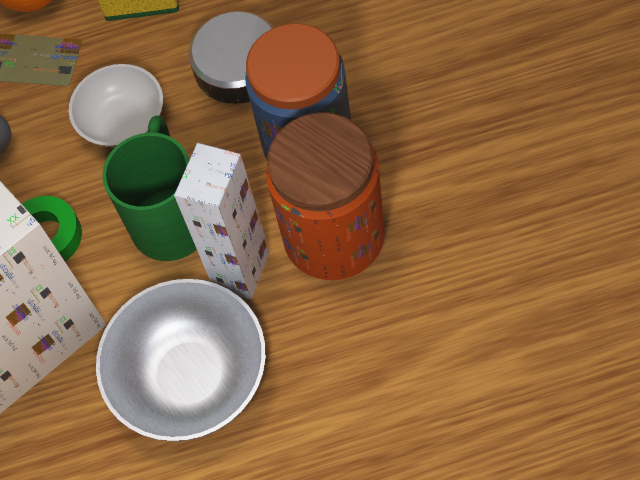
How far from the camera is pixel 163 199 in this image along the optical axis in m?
1.058

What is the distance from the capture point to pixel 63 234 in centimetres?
103.5

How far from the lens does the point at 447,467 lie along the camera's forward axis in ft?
3.066

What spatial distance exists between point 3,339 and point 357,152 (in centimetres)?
30.6

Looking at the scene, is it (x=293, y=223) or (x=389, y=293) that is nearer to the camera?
(x=293, y=223)

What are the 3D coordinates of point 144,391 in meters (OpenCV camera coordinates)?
(-0.144, 0.124, 0.979)

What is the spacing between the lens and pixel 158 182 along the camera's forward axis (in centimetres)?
104.8

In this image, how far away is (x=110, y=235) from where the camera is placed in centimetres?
105.2

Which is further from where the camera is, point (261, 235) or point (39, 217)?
point (39, 217)

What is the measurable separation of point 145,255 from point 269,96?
0.193 m

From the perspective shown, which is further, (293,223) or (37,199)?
(37,199)

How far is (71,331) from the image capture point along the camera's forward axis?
97.8 cm

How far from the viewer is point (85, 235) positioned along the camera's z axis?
1.054 meters

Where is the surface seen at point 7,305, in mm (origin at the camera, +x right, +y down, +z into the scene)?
(-232, 49, 884)

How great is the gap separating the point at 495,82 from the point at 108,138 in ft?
1.171

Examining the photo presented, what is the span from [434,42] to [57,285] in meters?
0.426

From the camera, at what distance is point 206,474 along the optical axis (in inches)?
37.38
